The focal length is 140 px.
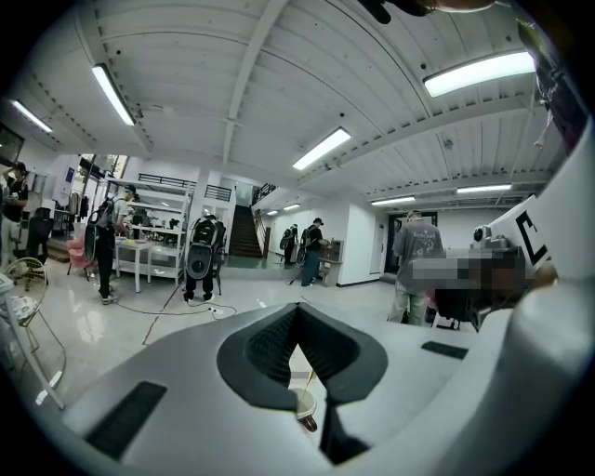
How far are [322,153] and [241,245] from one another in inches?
165.23

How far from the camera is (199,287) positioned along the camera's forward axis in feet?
7.287

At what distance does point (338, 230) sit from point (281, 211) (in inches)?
124.88

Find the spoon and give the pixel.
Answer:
(310,377)

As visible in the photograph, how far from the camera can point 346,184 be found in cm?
356.5

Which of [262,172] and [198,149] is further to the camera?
[262,172]

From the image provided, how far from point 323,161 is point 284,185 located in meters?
1.343

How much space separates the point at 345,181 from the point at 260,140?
230.2cm

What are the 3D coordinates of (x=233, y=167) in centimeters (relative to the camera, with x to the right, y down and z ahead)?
(-145.7, -163.8, 302.0)

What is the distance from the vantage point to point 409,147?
5.467 ft

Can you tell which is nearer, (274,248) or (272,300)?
(272,300)

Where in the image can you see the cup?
(304, 406)

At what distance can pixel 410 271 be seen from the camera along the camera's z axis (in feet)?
3.799

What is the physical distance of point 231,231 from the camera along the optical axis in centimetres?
480.9

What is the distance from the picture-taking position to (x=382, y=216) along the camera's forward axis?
4.629 metres

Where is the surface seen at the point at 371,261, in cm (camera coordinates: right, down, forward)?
(255.7, 86.3, 427.9)

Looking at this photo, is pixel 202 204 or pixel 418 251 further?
pixel 202 204

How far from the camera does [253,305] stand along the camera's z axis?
206.0 centimetres

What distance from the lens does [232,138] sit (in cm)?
214.7
